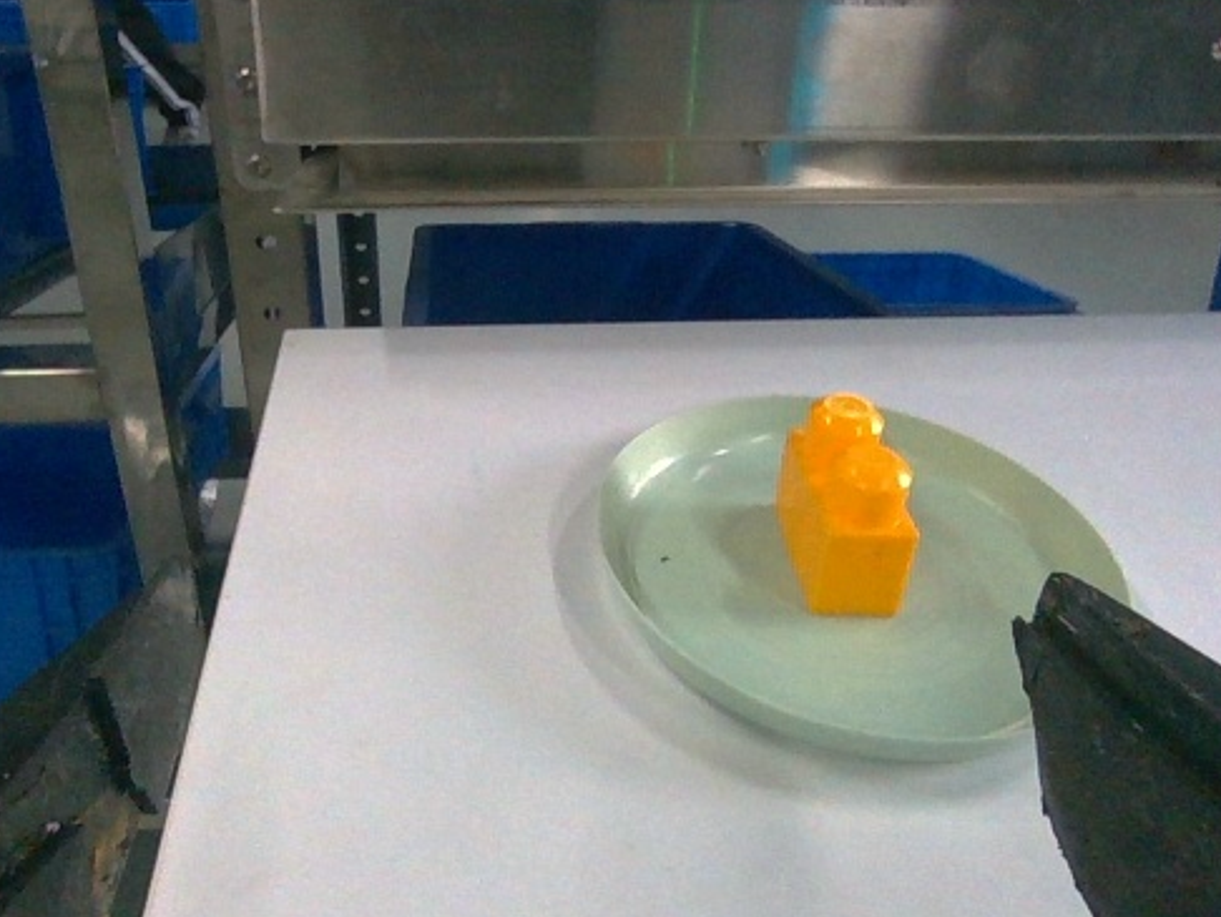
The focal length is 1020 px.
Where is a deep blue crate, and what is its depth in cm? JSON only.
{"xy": [659, 252], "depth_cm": 105.2}
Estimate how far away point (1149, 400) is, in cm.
49.7
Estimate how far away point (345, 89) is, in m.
0.444
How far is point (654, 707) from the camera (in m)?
0.319
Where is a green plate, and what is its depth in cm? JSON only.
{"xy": [918, 684], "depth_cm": 32.4}
